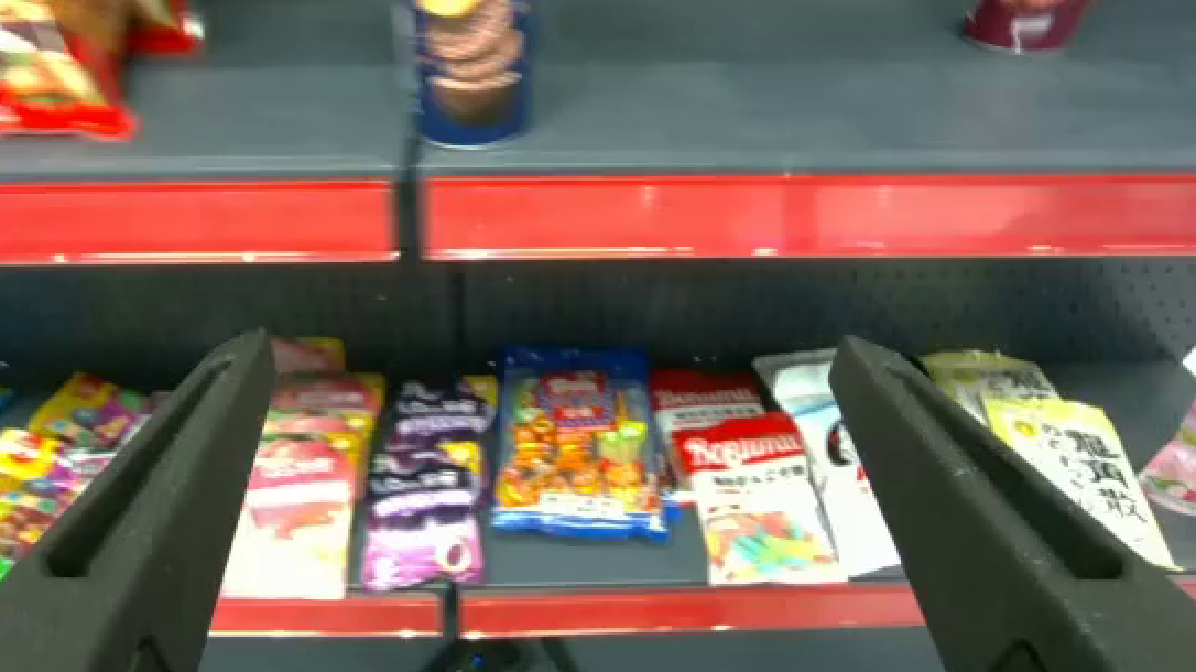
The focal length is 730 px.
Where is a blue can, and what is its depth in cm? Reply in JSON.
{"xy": [472, 18], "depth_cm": 33.0}
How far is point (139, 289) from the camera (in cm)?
76.4
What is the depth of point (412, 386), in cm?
80.1
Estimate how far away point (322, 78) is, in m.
0.444
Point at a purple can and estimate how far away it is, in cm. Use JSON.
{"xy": [1025, 18], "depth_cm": 45.9}
